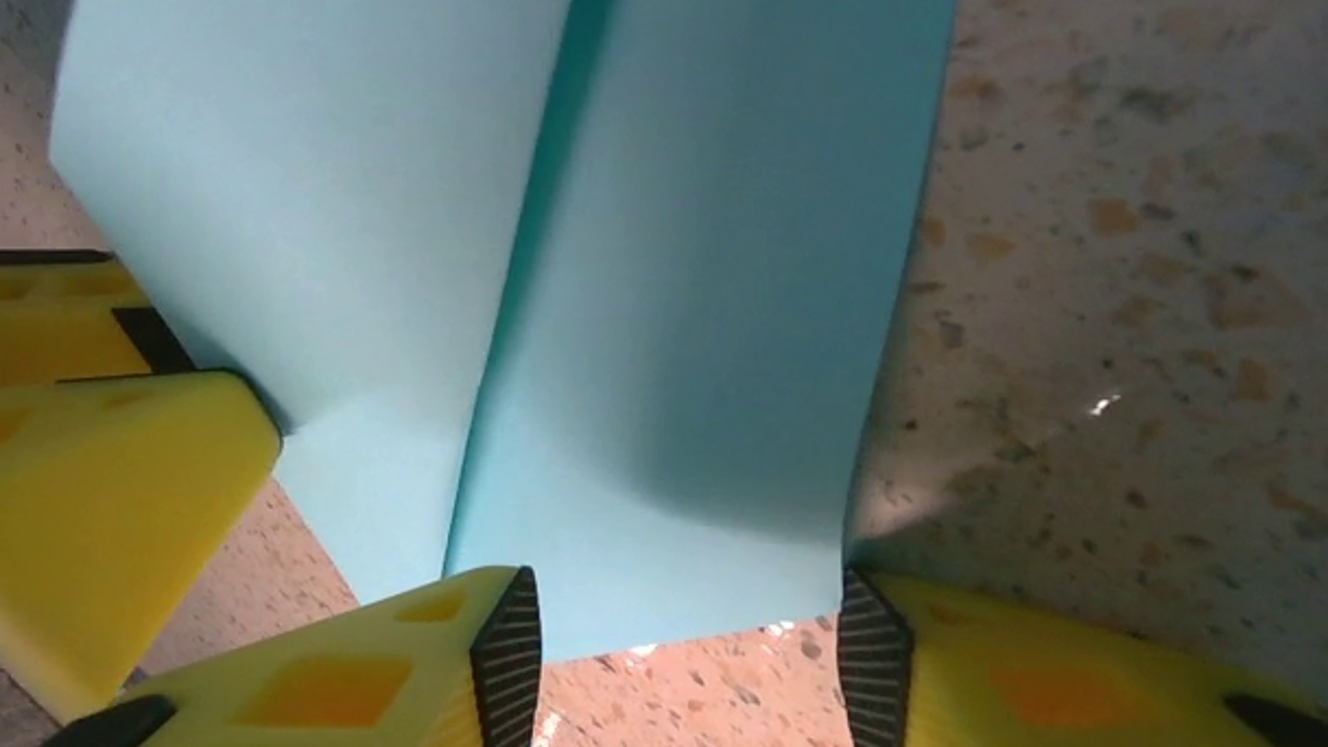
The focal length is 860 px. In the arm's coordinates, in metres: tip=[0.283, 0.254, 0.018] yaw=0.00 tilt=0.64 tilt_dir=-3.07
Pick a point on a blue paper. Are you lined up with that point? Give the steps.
Blue paper: at (706, 269)
Where the gripper would land if lowered straight down: (746, 547)
Offset right in the picture ~ -0.005 m
Offset up in the picture ~ 0.036 m
Picture right, in the arm's axes = (cos(yaw), sin(yaw)) = (cos(0.00), sin(0.00)) = (1.000, 0.000)
Picture up, in the arm's axes = (-sin(yaw), cos(yaw)) = (0.000, 1.000)
Move = offset right * picture right + offset up * picture up = -0.005 * (1.000, 0.000) + 0.036 * (0.000, 1.000) = (-0.005, 0.036) m
Target = tip + move = (0.283, 0.254) + (-0.005, 0.036) = (0.278, 0.290) m
Length of the move = sqrt((-0.005)**2 + 0.036**2) = 0.036 m
Lined up (within 0.02 m)? 0.036 >= 0.02, so no
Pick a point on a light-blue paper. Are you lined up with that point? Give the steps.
Light-blue paper: at (309, 86)
Where the gripper would land if lowered straight down: (746, 547)
Offset right in the picture ~ -0.064 m
Offset up in the picture ~ 0.047 m
Picture right, in the arm's axes = (cos(yaw), sin(yaw)) = (cos(0.00), sin(0.00)) = (1.000, 0.000)
Picture up, in the arm's axes = (-sin(yaw), cos(yaw)) = (0.000, 1.000)
Move = offset right * picture right + offset up * picture up = -0.064 * (1.000, 0.000) + 0.047 * (0.000, 1.000) = (-0.064, 0.047) m
Target = tip + move = (0.283, 0.254) + (-0.064, 0.047) = (0.219, 0.301) m
Length of the move = sqrt((-0.064)**2 + 0.047**2) = 0.079 m
Lined up (within 0.02 m)? 0.079 >= 0.02, so no
